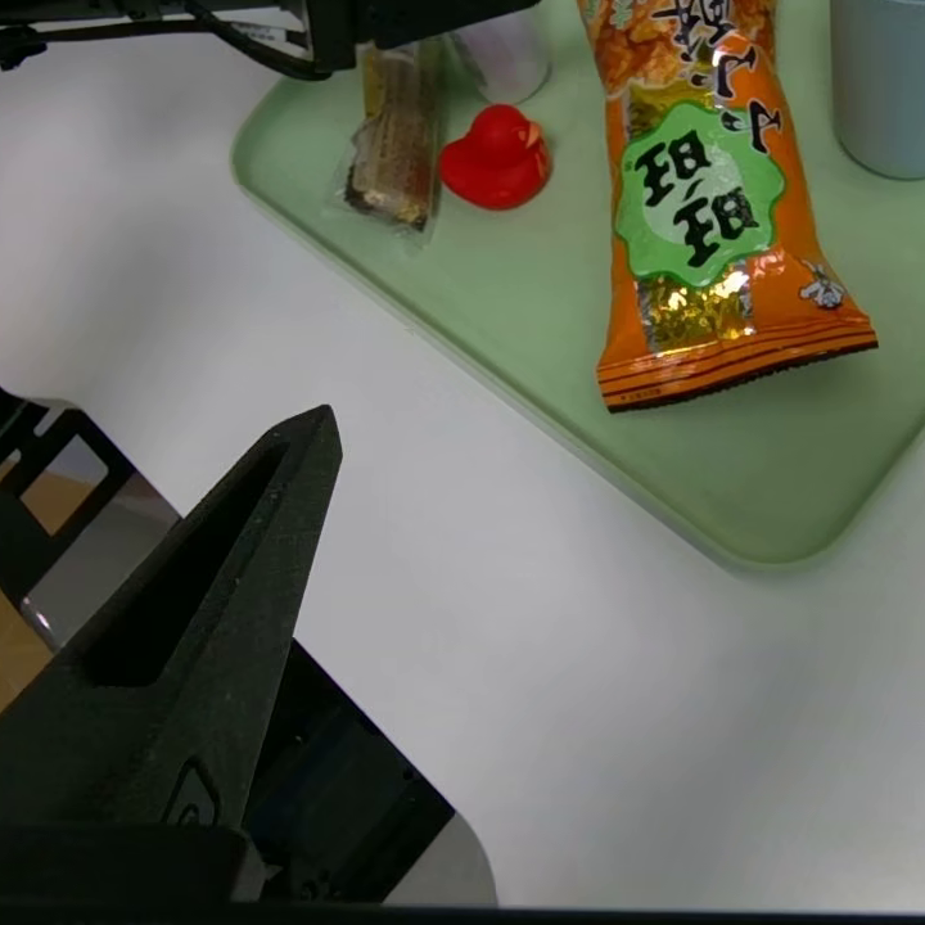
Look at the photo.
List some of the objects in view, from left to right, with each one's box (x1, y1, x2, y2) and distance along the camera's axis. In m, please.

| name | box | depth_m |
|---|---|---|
| clear plastic snack packet | [334, 40, 445, 239] | 0.383 |
| red rubber duck | [439, 104, 551, 211] | 0.374 |
| orange snack package | [578, 0, 876, 411] | 0.318 |

